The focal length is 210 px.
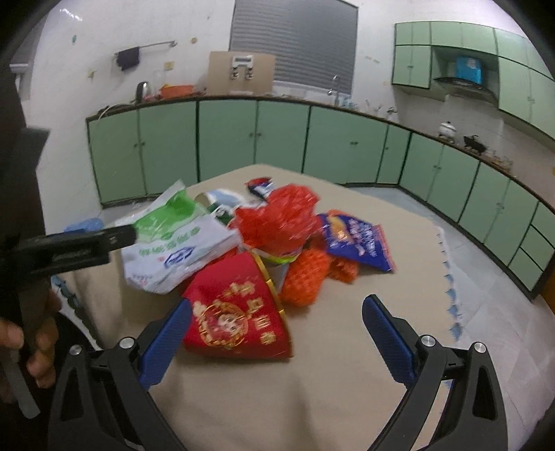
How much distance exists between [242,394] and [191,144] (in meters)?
1.548

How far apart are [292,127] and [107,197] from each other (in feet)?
5.177

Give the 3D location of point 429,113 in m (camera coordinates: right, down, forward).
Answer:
(1.996, -1.613, 1.909)

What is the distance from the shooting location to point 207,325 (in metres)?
0.140

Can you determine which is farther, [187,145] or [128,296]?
[187,145]

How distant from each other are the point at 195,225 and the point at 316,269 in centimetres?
13.6

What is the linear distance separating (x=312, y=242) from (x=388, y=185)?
242.2 centimetres

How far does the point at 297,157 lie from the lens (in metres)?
1.673

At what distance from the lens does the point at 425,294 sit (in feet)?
0.749

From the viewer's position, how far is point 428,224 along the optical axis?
397 millimetres

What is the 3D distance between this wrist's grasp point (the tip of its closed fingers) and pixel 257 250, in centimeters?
6.6

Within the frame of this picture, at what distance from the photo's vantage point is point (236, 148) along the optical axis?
1473mm

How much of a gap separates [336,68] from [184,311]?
8.416 feet

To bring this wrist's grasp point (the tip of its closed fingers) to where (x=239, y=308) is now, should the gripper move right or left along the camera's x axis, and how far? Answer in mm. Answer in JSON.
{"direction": "left", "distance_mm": 29}

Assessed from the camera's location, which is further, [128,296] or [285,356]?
[128,296]

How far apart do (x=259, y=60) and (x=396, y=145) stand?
1.633 metres

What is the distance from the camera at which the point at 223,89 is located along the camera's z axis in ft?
4.411

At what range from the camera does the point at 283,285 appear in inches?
7.76

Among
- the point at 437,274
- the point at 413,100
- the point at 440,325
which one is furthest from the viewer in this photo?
the point at 413,100

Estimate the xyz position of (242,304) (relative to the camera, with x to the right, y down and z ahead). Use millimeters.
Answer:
(-26, 51, 150)

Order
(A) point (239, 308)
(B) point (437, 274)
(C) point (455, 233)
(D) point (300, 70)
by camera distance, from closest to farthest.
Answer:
(A) point (239, 308)
(B) point (437, 274)
(C) point (455, 233)
(D) point (300, 70)

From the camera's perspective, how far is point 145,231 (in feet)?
0.729

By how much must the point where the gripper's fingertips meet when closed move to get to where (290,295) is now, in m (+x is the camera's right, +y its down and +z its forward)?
(0.011, 0.020, 0.067)

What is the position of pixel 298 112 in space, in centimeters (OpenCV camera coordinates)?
(16.5, -96.0, 144.9)

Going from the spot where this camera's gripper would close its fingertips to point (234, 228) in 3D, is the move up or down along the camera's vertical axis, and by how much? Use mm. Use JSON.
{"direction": "up", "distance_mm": 45}

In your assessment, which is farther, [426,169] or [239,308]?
[426,169]

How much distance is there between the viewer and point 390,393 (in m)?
0.129
